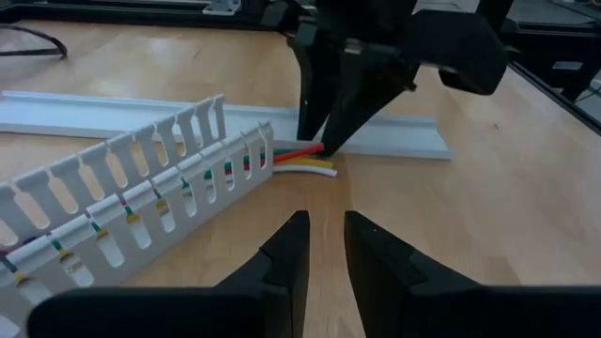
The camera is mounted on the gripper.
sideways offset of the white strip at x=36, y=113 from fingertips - left by 243mm
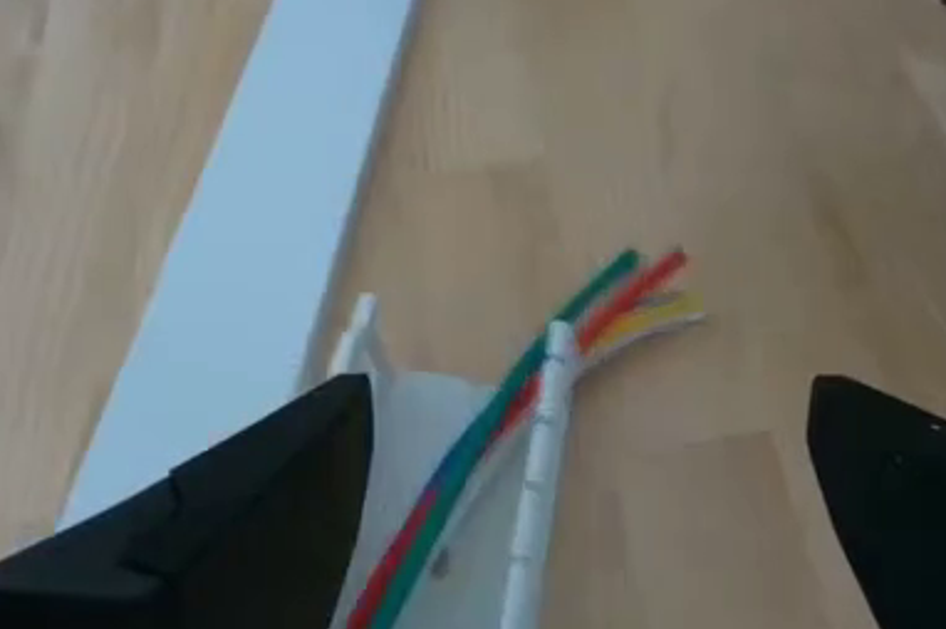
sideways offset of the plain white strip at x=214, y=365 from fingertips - left by 98mm
